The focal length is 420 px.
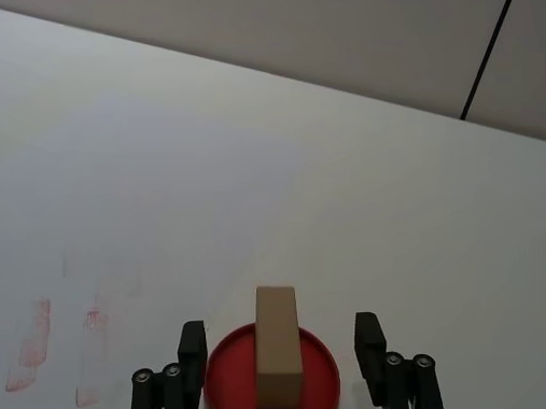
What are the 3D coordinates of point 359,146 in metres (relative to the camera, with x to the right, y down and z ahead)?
(0.078, -0.052, 0.386)

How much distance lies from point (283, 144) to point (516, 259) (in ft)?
0.67

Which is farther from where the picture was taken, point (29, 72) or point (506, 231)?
point (29, 72)

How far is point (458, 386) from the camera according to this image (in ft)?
0.74

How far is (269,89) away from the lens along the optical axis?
0.46 m

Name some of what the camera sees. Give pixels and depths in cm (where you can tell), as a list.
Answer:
- stamp [278, 346]
- paper [142, 212]: 30.3 cm

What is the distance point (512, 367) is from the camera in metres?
0.23

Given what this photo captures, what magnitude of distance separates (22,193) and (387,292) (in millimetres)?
266

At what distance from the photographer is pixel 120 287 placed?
0.837 feet

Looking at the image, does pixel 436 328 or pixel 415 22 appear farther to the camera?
pixel 415 22

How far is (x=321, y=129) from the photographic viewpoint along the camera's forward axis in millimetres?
404

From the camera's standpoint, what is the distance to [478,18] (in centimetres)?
40.8

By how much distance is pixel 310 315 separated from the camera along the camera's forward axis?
252 millimetres

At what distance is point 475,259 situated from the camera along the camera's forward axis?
0.962 feet

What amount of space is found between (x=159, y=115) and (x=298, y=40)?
18.9 cm

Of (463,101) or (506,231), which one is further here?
(463,101)

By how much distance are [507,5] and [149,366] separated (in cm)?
42.9

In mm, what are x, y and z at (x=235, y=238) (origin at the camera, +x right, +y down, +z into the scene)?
(-26, 24, 292)
